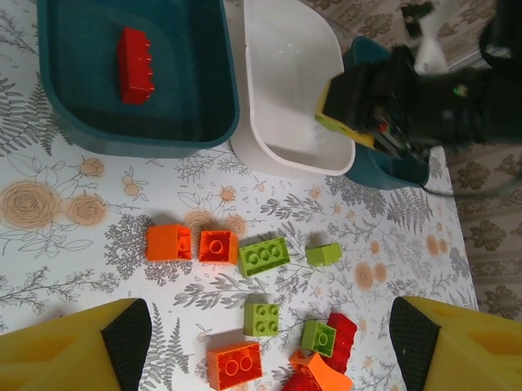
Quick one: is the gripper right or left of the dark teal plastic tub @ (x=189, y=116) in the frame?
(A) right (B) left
A
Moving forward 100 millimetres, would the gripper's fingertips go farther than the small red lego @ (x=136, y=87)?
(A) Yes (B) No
B
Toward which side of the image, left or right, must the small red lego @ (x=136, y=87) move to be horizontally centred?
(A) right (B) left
A
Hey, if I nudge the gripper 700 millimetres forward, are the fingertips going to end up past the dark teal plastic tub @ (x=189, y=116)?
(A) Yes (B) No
A
